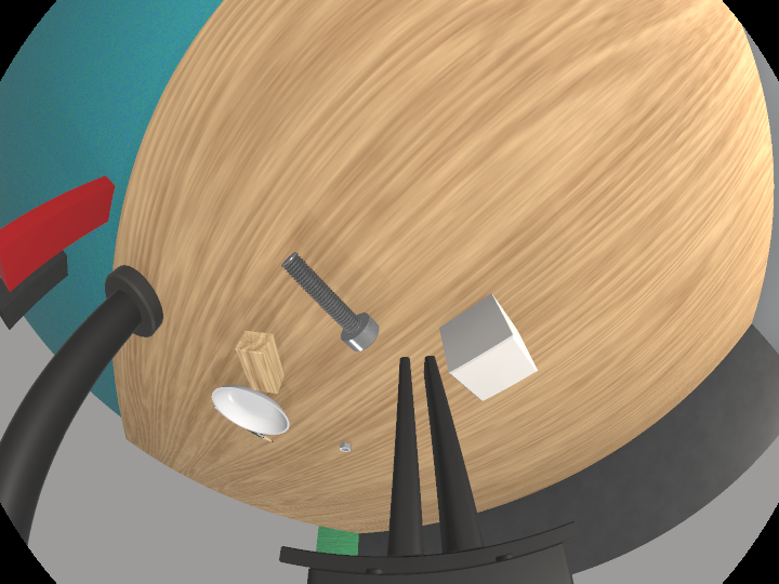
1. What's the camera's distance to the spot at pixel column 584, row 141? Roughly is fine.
15 centimetres
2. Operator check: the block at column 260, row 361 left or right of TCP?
Left
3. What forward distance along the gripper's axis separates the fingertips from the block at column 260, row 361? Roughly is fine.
7 centimetres
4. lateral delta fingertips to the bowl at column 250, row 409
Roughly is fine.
Left by 20 centimetres
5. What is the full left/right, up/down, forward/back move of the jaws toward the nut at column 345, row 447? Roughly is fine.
Left by 8 centimetres; down by 28 centimetres; forward by 9 centimetres
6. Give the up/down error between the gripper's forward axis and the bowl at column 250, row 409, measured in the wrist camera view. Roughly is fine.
Down by 20 centimetres
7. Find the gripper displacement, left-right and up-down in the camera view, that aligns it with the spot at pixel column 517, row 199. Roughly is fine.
Right by 8 centimetres; up by 6 centimetres
